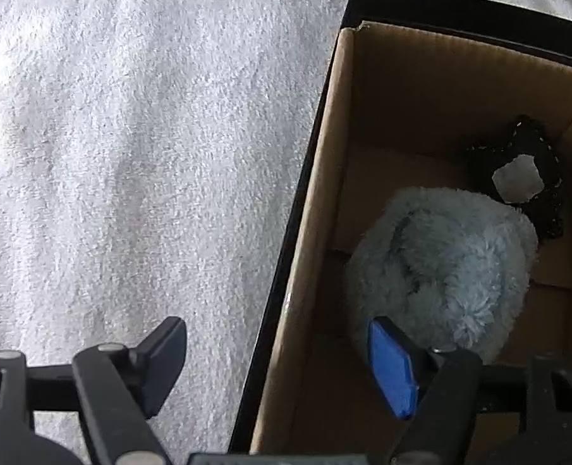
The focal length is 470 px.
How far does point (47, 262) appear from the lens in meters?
0.28

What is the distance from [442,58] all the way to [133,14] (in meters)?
0.28

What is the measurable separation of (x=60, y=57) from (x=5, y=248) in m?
0.17

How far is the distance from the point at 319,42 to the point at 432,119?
0.418 feet

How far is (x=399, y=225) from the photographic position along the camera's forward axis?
0.20 metres

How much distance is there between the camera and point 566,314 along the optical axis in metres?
0.23

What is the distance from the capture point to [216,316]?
0.25 metres

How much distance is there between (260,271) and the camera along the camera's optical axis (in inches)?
10.15

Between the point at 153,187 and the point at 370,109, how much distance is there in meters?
0.14

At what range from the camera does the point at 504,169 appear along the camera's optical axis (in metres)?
0.22

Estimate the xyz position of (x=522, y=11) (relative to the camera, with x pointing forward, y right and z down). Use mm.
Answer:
(268, 164, -150)

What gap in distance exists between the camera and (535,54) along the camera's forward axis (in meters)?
0.29

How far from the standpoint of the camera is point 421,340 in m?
0.17

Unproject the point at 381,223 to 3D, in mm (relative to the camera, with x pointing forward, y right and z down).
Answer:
(200, 41, -4)

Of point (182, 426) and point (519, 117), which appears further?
point (182, 426)

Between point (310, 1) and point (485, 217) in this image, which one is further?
point (310, 1)

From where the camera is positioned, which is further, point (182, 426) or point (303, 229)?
point (182, 426)
